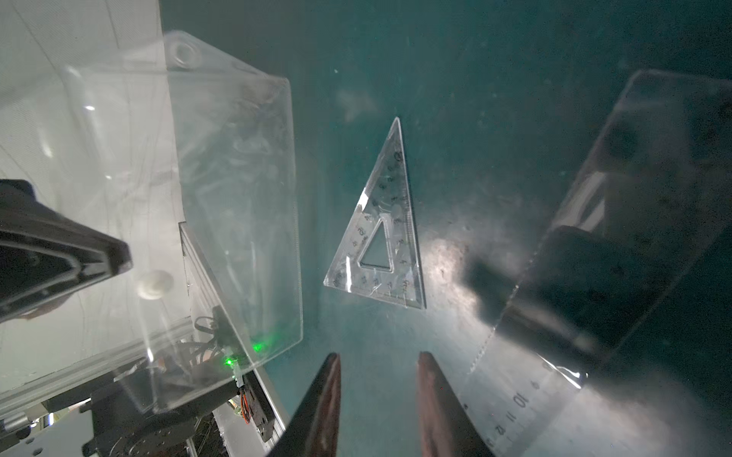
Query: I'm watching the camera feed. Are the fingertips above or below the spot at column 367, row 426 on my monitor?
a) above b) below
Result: a
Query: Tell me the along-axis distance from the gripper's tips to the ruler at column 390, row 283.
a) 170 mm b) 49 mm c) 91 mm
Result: b
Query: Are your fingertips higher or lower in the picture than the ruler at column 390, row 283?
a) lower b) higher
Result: a
